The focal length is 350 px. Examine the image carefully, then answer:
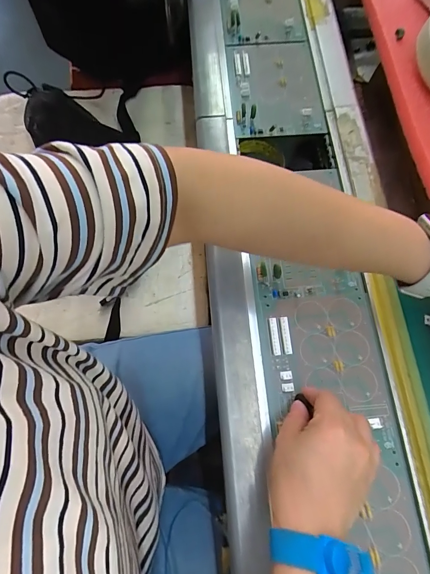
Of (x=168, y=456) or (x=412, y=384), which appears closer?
(x=412, y=384)

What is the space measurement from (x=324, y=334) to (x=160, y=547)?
0.337m

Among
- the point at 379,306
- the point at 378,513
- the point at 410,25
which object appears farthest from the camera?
the point at 410,25

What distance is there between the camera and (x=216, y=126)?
44.4cm

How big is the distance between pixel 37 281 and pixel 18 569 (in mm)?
161

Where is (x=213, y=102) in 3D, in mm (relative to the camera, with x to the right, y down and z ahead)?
(-2, -246, 461)

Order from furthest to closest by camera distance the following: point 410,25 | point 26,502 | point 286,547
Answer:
1. point 410,25
2. point 286,547
3. point 26,502

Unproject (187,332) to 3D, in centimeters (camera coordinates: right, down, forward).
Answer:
(-4.3, 7.2, 55.2)

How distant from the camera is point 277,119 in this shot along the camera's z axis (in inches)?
18.06

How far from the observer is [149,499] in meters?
0.347

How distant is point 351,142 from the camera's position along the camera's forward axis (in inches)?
17.20

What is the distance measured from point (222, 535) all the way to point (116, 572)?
0.233 m

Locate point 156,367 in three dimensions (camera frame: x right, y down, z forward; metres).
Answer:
(-0.086, 0.118, 0.505)

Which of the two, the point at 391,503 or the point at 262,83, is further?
the point at 262,83

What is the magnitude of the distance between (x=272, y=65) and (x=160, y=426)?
1.775 feet

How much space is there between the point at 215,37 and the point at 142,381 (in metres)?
0.513

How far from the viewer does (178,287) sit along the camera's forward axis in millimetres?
620

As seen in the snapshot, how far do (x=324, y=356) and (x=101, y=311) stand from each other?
1.322ft

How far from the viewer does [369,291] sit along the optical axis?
385 millimetres

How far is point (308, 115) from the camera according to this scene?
0.466 metres

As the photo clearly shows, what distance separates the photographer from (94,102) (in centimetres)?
73.2

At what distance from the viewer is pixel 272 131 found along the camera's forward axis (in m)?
0.454

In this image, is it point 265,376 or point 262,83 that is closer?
point 265,376
